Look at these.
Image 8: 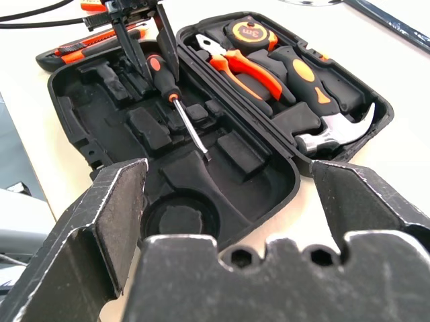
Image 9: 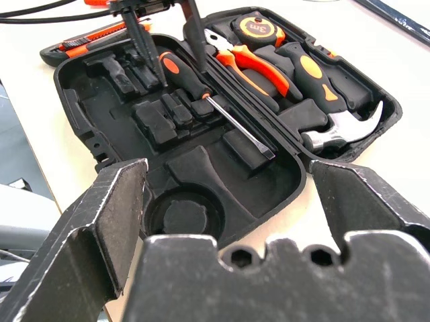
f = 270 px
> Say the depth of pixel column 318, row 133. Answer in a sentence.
The distance between the lens and pixel column 318, row 133 is 24.8 centimetres.
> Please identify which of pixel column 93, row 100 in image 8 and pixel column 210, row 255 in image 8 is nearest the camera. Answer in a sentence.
For pixel column 93, row 100 in image 8 versus pixel column 210, row 255 in image 8, closer to the camera is pixel column 210, row 255 in image 8.
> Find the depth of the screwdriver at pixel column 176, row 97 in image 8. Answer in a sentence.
The estimated depth of the screwdriver at pixel column 176, row 97 in image 8 from the camera is 25.9 centimetres.
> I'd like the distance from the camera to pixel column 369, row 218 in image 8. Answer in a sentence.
By my estimate, pixel column 369, row 218 in image 8 is 6.8 centimetres from the camera.
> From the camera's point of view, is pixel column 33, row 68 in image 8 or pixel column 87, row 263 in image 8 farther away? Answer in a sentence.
Between pixel column 33, row 68 in image 8 and pixel column 87, row 263 in image 8, the one that lies farther from the camera is pixel column 33, row 68 in image 8.
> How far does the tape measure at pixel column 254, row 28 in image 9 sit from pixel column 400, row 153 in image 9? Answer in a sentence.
The Euclidean distance from pixel column 400, row 153 in image 9 to the tape measure at pixel column 254, row 28 in image 9 measures 21.8 centimetres.
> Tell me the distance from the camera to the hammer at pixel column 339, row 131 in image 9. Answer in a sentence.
The picture puts the hammer at pixel column 339, row 131 in image 9 at a depth of 25.2 centimetres.
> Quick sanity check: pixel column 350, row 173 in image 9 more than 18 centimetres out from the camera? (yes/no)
No.
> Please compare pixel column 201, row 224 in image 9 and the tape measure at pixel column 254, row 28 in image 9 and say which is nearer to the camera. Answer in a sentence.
Between pixel column 201, row 224 in image 9 and the tape measure at pixel column 254, row 28 in image 9, the one that comes first in depth is pixel column 201, row 224 in image 9.
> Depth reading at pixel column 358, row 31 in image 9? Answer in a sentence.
From the lens, pixel column 358, row 31 in image 9 is about 40.1 centimetres away.
